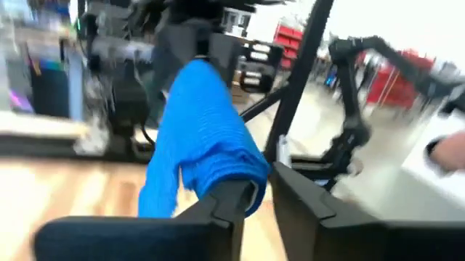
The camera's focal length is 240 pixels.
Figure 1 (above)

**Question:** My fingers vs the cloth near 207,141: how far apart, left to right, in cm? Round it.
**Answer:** The horizontal offset in the image from the tool tip to the cloth near 207,141 is 2 cm to the left.

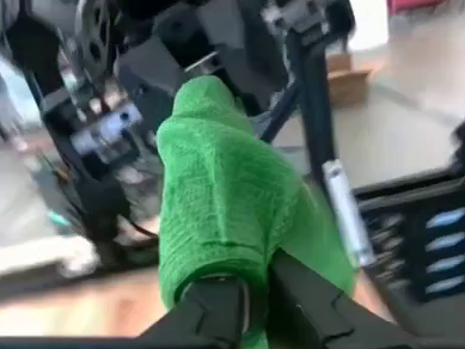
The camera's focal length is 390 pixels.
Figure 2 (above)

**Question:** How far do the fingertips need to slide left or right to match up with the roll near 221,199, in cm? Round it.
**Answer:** For the fingers to line up with the roll near 221,199, the hand should shift 1 cm to the left.

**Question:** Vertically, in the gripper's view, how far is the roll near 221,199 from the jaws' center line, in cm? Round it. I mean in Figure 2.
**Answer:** Measured in the wrist cam image, the roll near 221,199's vertical distance from the end effector's aim line is 2 cm up.

